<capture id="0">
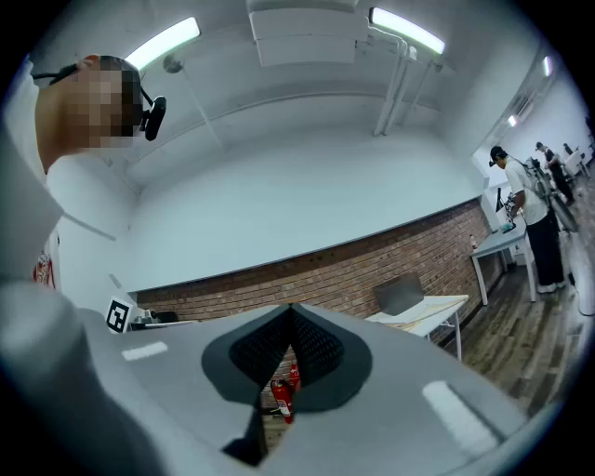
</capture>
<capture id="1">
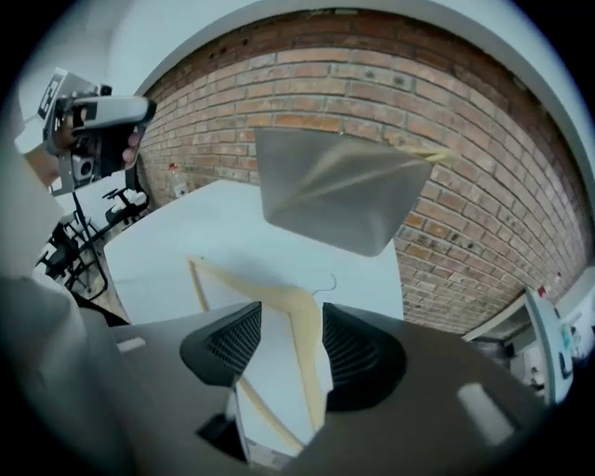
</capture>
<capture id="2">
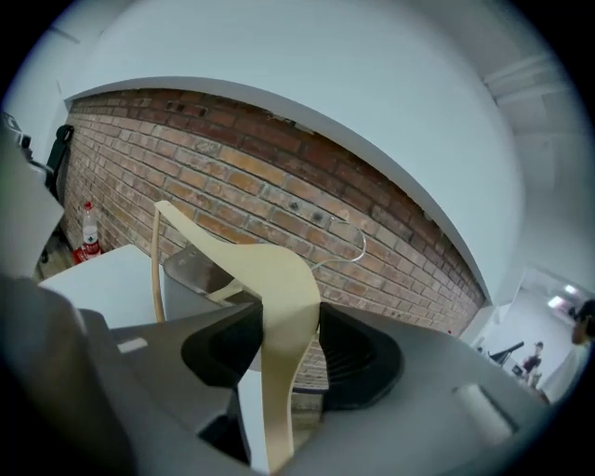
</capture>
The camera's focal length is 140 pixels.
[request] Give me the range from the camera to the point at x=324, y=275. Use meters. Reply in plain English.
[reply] Roughly 0.51 meters.
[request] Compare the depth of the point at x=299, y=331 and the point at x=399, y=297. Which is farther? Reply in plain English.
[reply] It would be the point at x=399, y=297.
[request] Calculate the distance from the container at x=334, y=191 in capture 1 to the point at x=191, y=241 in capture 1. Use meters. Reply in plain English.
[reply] Roughly 0.36 meters in a straight line.
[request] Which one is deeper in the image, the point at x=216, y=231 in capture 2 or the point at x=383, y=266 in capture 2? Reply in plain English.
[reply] The point at x=383, y=266 in capture 2, I'd say.
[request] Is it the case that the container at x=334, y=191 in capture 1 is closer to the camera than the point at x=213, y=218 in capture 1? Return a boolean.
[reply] true
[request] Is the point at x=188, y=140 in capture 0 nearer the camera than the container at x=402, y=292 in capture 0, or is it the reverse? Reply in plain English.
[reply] Should be the container at x=402, y=292 in capture 0.
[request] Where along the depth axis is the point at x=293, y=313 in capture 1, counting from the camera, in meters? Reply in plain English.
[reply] 0.21 meters or so.
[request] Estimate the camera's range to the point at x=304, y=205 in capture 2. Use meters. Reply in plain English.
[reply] Its depth is about 0.45 meters.
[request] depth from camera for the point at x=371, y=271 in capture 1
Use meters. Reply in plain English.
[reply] Around 0.28 meters.
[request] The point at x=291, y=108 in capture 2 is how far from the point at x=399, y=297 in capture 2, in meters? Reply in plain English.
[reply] Looks like 0.87 meters.
